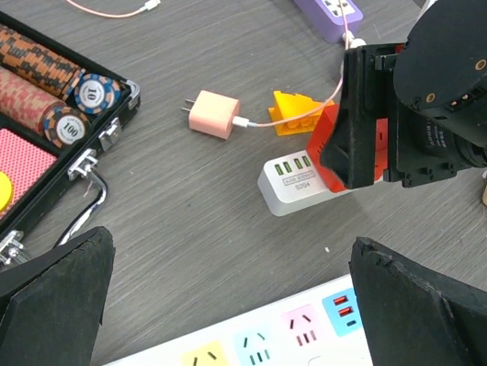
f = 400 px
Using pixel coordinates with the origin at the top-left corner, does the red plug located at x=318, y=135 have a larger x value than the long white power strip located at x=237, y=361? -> yes
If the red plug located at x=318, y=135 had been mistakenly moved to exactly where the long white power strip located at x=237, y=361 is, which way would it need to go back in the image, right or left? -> right
